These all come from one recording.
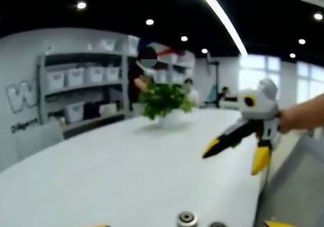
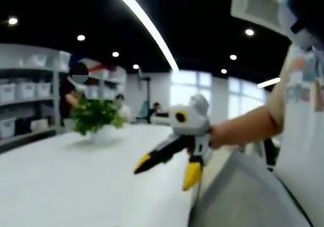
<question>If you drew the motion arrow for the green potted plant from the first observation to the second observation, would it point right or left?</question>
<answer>left</answer>
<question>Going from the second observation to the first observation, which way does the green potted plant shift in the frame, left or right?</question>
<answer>right</answer>
